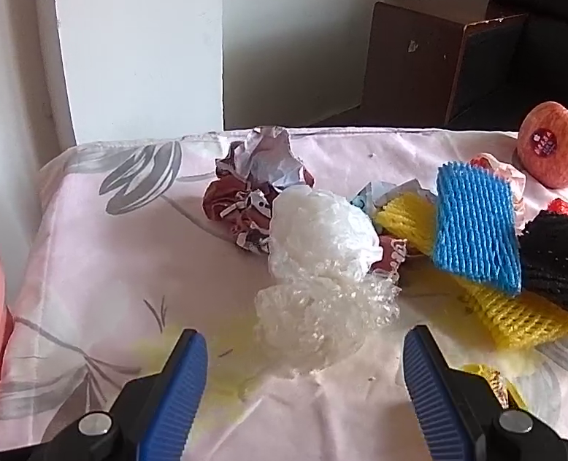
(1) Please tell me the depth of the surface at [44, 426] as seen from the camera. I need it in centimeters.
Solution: Maybe 17.7 centimeters.
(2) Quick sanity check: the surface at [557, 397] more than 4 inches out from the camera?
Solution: Yes
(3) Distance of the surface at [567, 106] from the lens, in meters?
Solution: Maybe 0.912 meters.
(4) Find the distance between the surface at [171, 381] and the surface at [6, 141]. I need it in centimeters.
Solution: Just about 66.1 centimeters.
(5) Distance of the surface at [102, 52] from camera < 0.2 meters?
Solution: No
